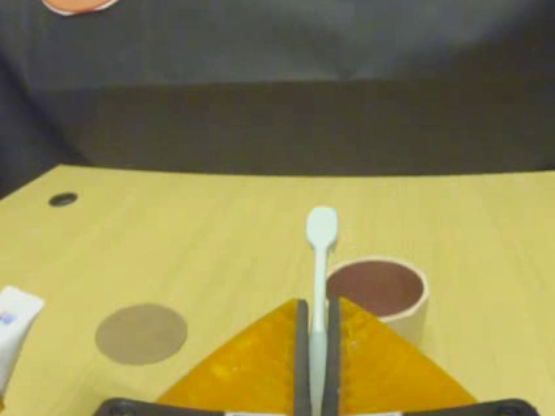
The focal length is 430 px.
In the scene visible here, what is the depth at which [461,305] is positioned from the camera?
362 millimetres

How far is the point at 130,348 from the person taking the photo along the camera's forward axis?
35.5 cm

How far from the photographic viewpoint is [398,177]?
2.053 feet

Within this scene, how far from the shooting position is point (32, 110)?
75.2cm

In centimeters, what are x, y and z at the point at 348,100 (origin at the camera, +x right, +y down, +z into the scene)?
(10.4, -17.7, 58.6)

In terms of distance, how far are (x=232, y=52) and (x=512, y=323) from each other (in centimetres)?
55.0

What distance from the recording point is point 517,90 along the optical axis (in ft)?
1.67

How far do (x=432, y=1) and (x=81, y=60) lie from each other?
0.61 meters

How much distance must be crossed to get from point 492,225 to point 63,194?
2.176 feet

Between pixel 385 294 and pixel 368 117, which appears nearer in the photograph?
pixel 385 294

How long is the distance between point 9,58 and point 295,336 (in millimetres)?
882

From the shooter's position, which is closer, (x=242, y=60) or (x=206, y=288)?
(x=206, y=288)

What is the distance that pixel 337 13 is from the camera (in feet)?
1.74

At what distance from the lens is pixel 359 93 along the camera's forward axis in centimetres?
57.6

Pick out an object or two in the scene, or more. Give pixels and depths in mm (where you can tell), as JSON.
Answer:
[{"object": "toothbrush", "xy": [318, 271]}, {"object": "cup", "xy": [380, 293], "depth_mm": 314}]

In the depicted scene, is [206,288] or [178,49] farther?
[178,49]

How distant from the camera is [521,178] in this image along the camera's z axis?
0.56 metres

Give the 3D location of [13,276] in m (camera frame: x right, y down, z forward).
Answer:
(-0.336, 0.118, 0.453)
